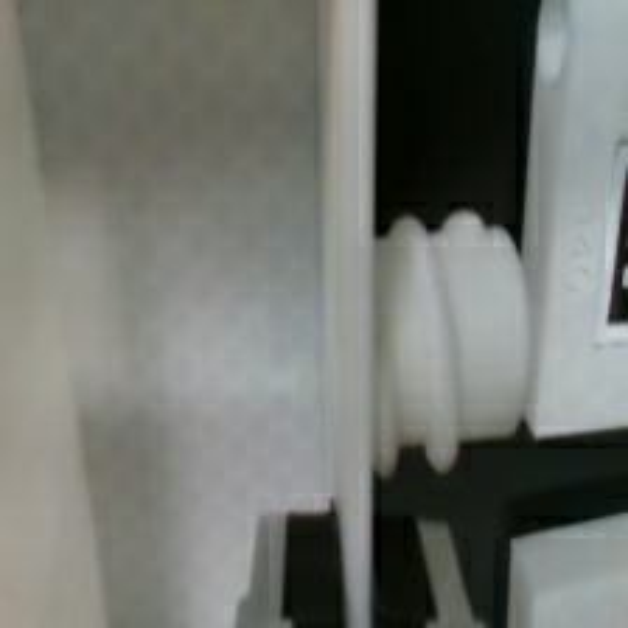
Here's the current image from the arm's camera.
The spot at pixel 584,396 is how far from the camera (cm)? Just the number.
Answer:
9.9
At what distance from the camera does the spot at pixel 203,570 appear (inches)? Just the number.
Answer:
4.5
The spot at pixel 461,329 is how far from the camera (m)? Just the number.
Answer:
0.066
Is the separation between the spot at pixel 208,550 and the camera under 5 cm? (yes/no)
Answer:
no
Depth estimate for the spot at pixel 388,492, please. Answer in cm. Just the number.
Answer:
11.5
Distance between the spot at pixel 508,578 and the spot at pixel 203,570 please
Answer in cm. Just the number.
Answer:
8.3
